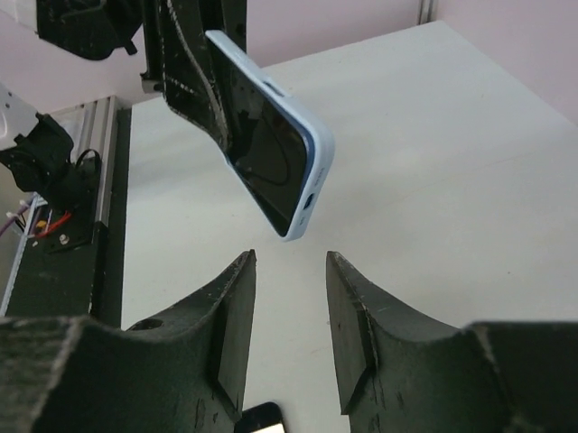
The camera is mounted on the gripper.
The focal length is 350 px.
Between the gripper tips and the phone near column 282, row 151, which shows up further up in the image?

In the image, the phone near column 282, row 151 appears further up.

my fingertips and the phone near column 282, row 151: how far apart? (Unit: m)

My estimate: 0.068 m.

